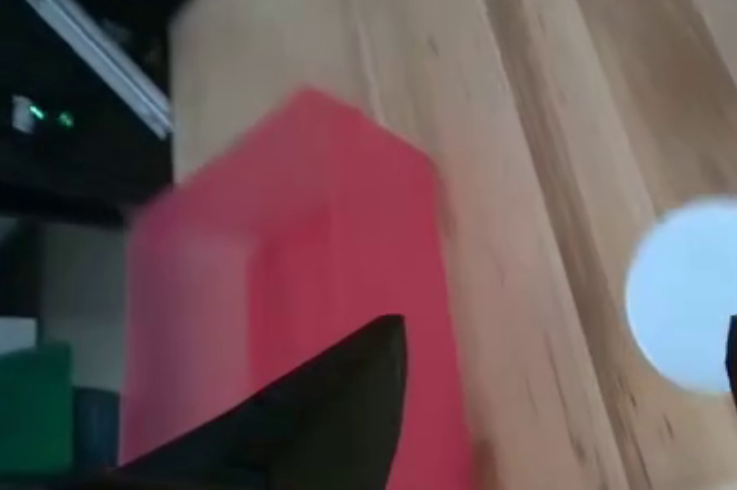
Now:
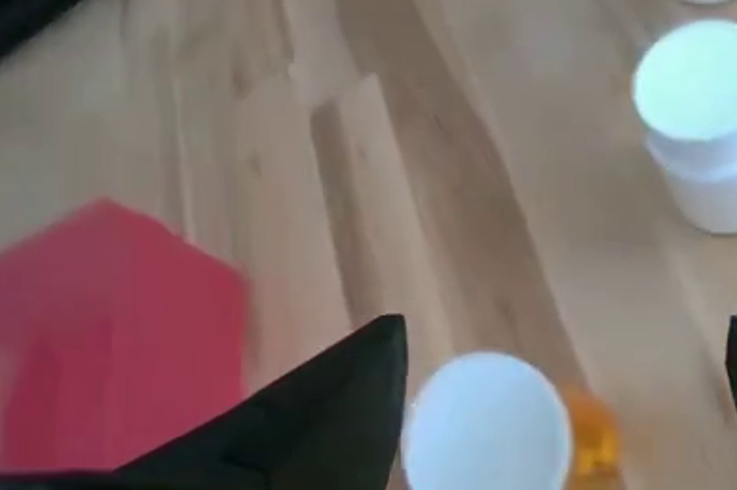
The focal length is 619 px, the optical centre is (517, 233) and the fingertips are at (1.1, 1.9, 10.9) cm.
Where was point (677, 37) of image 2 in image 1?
out of view
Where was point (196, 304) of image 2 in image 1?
[394, 183]
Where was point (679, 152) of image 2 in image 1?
out of view
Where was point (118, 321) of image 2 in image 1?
[332, 204]
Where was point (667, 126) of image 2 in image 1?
out of view
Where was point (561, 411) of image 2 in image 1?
out of view
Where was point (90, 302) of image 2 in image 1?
[304, 186]
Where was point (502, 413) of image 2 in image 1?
[735, 264]
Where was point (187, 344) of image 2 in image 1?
[390, 221]
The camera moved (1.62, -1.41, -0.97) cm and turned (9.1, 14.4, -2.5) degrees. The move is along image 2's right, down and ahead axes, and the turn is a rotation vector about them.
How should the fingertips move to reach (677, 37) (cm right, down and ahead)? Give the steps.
Same point in image 1: out of view, so can't triangulate
Depth by eye ~ 16.6 cm
Right of the camera = (x - centre x) * depth / focal length = (677 - 517) * 16.6 / 619 = 4.3 cm
Down from the camera = (y - centre y) * depth / focal length = (37 - 233) * 16.6 / 619 = -5.3 cm
From the fingertips = (right, down, depth) - fingertips = (4.3, -5.3, 16.6) - (1.1, 1.9, 10.9) = (3.2, -7.2, 5.7) cm
Is that point where the fingertips would close? no
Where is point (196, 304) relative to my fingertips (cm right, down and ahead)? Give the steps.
Same point in image 1: (394, 183)
Lens distortion: small
With the camera's turn undone = (394, 183) rotated by (-9.1, -14.4, 2.5) degrees = (220, 273)
Parallax in y = 273 - 304 = -31 px
Pixels from centre = 273 - 233 = 40 px
Depth = (focal length * move down - pixels from centre * move ahead) / parallax = (619 * (-1.41) - 40 * (-0.97)) / (-31) = (-872.79 - (-38.8)) / (-31) = -833.99 / (-31) = 26.9 cm
Right of the camera ~ -14.1 cm
Down from the camera ~ 3.1 cm
From the fingertips = (right, down, depth) - fingertips = (-14.1, 3.1, 26.9) - (1.1, 1.9, 10.9) = (-15.2, 1.2, 16.0) cm
Is that point where the fingertips would close? no
